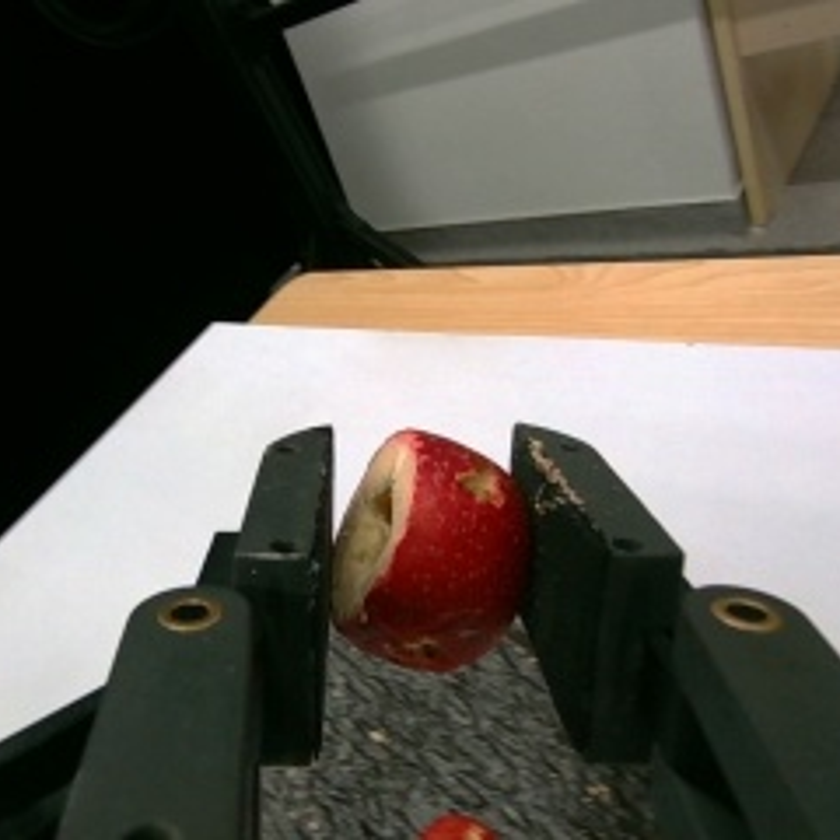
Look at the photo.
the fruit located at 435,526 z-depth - 8.6 cm
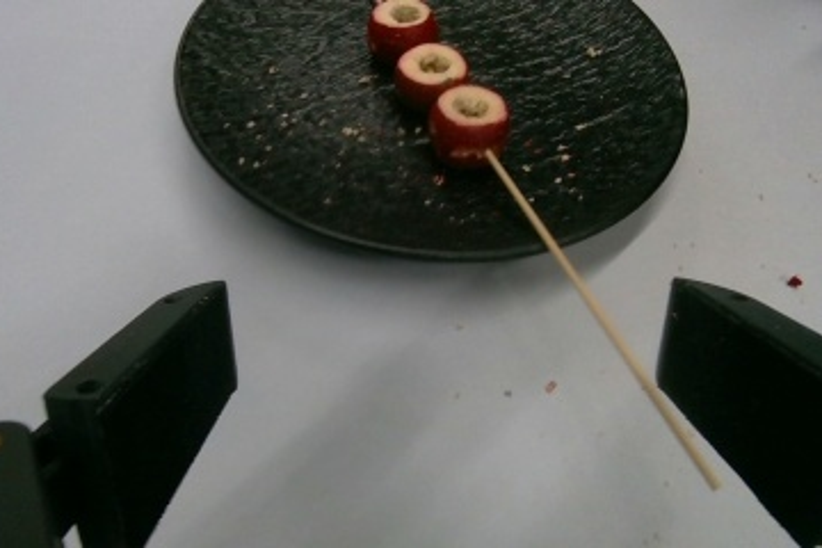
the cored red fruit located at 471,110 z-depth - 18.3 cm
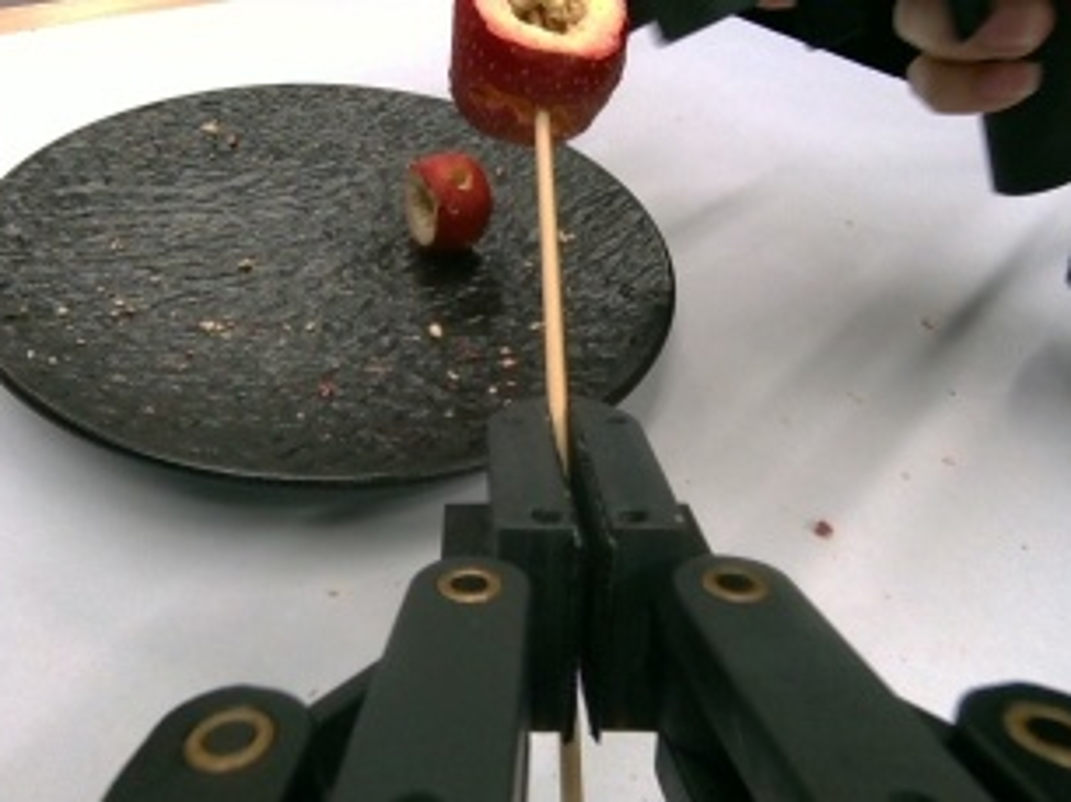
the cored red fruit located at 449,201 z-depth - 23.5 cm
